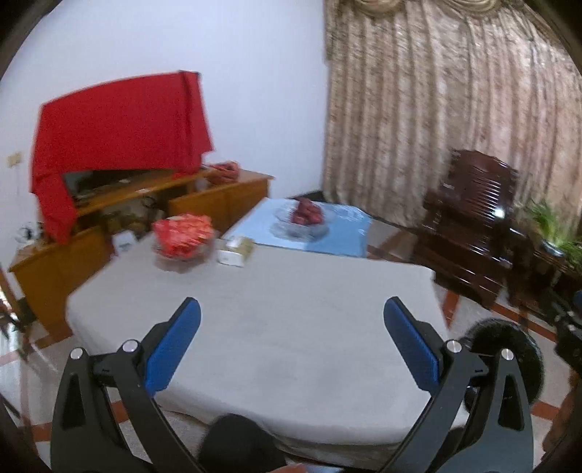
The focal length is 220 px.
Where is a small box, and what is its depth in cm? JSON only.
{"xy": [236, 250], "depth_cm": 73.5}
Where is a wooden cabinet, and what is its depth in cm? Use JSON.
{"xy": [145, 211], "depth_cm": 139.8}
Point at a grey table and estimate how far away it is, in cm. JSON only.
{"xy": [291, 327], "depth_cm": 52.1}
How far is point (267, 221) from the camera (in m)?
1.092
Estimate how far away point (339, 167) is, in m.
2.638
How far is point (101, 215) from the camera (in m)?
1.163
